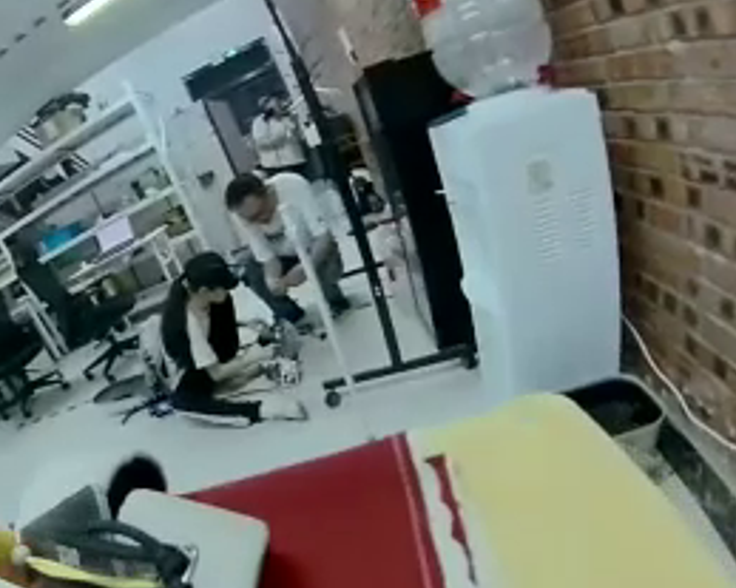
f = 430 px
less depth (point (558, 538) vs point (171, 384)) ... point (558, 538)
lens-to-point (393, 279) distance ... 249cm
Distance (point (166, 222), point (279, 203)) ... 207cm
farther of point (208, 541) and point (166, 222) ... point (166, 222)
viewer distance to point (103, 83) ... 380cm
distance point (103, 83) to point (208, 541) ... 504cm
